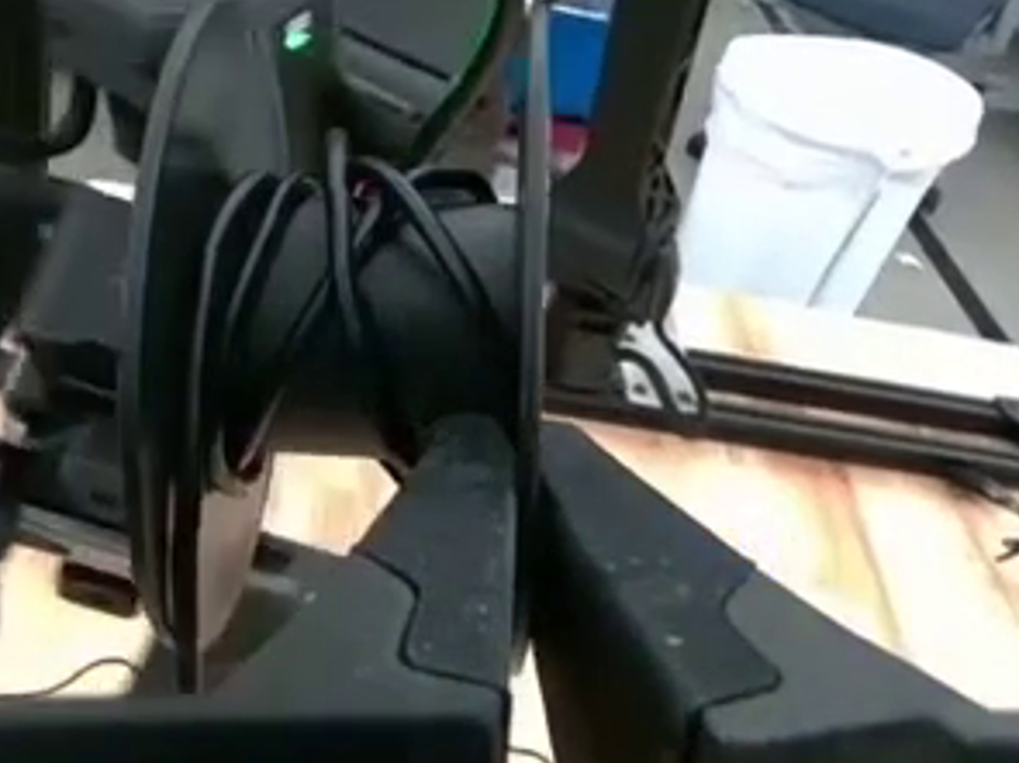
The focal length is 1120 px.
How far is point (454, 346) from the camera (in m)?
0.119
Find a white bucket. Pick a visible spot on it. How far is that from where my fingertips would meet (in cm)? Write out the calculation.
Where the fingertips would meet: at (521, 461), depth ≈ 10.9 cm
White bucket: at (841, 122), depth ≈ 175.9 cm
Forward = object depth - fingertip depth = 175.9 - 10.9 = 165.0 cm
Right of the fingertips ≈ 66.5 cm
Down from the fingertips ≈ -25.3 cm
Total distance = sqrt(forward^2 + right^2 + down^2) = sqrt(165.0^2 + 66.5^2 + (-25.3)^2) = 179.7 cm
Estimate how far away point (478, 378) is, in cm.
11.8
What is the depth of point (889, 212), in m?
1.885
